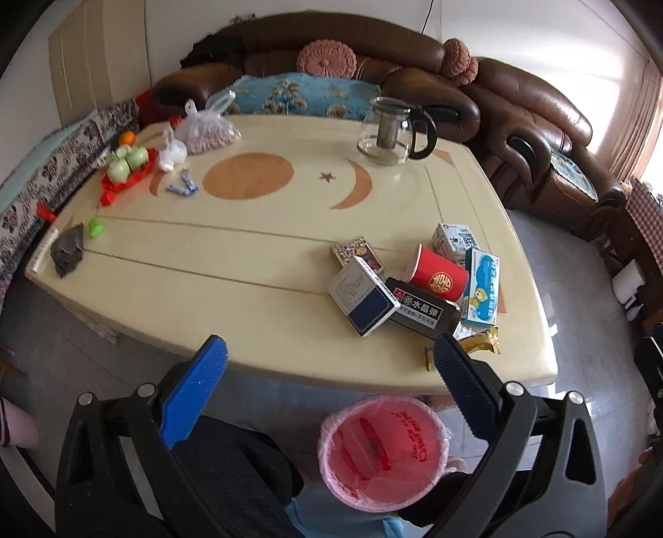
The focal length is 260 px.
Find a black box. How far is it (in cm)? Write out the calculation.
Pixel: (423, 308)
Edge pixels: (409, 329), (426, 292)
Size in the image = √((426 - 409)² + (329 - 292)²) = 41 px
Real size ≈ 5.1 cm
Depth = focal length · real size / size in the image = 260 · 5.1 / 41 = 32.3 cm
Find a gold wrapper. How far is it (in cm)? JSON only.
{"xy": [483, 344], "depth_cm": 26.5}
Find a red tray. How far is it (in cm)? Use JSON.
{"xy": [135, 178], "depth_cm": 48.3}
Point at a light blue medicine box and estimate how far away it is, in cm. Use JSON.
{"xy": [481, 288], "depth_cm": 33.1}
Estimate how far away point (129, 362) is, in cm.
65.2
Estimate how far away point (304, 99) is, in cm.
104.2
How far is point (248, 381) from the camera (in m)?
0.69
